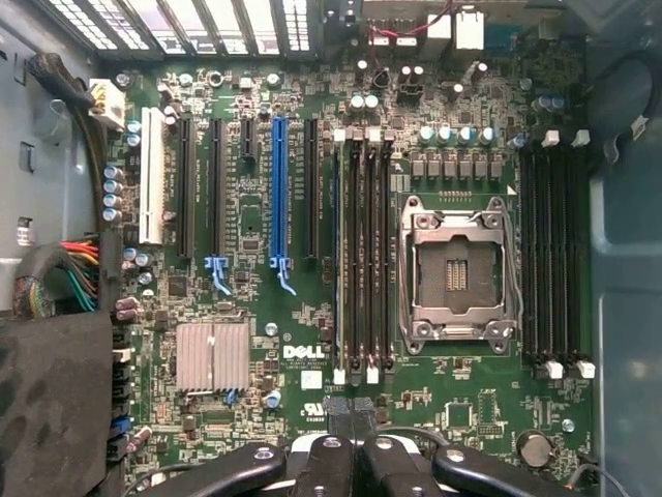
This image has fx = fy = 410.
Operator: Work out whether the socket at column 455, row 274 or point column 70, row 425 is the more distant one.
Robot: The socket at column 455, row 274
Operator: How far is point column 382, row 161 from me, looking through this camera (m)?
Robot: 0.269 metres
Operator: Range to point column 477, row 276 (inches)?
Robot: 10.6 inches
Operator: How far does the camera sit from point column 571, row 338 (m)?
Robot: 0.266 metres
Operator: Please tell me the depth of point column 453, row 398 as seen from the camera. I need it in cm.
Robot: 26.8 centimetres
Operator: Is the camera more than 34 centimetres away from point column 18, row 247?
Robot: No
